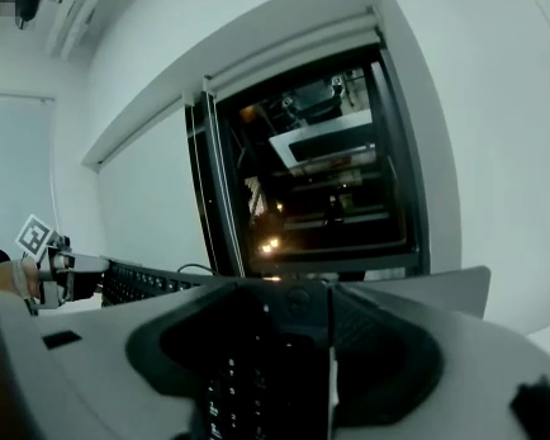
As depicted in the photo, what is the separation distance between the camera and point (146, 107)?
77.4cm

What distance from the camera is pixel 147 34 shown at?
23.25 inches

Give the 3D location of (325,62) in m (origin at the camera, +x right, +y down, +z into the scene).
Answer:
(0.182, -0.568, 0.539)

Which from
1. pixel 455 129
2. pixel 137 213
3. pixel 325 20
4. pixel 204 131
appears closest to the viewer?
pixel 455 129

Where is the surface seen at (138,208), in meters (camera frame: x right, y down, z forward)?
(-0.832, -0.046, 1.038)

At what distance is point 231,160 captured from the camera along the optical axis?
2.648 feet

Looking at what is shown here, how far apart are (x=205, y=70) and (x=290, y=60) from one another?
1.182ft

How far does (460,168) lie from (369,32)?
0.550 metres

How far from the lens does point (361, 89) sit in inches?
22.91

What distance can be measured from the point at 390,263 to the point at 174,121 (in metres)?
1.134

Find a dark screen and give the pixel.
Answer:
(307, 168)

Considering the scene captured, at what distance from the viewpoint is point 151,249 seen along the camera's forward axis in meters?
1.043

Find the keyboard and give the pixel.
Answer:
[242, 397]

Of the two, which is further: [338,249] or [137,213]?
[137,213]

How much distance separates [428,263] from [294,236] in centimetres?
57.8

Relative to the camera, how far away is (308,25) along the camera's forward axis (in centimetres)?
45.0

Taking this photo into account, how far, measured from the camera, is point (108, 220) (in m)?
1.318

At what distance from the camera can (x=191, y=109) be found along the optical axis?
776 millimetres
